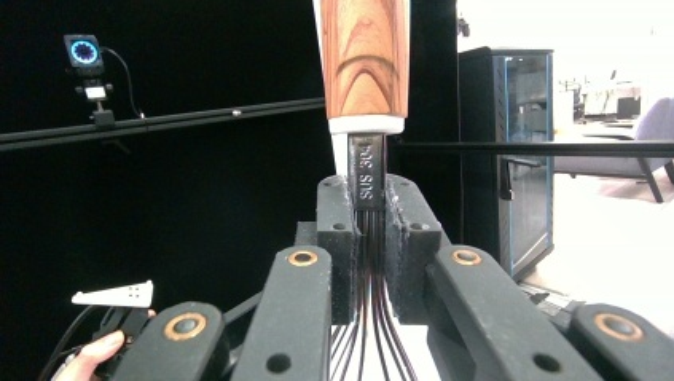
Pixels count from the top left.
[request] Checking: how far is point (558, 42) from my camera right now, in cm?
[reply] 405.4 cm
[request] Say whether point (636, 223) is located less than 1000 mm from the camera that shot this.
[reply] no
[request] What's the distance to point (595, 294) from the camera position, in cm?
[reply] 169.2 cm
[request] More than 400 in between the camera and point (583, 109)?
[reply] no
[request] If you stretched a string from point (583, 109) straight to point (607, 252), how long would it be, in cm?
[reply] 280.3 cm
